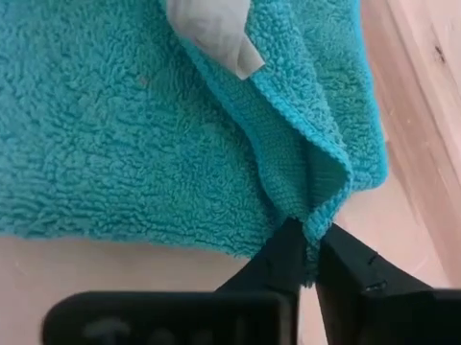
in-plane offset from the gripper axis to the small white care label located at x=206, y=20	1 inch left / 3 inches up.
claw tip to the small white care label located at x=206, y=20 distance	3 inches.
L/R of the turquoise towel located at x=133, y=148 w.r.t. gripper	Left.
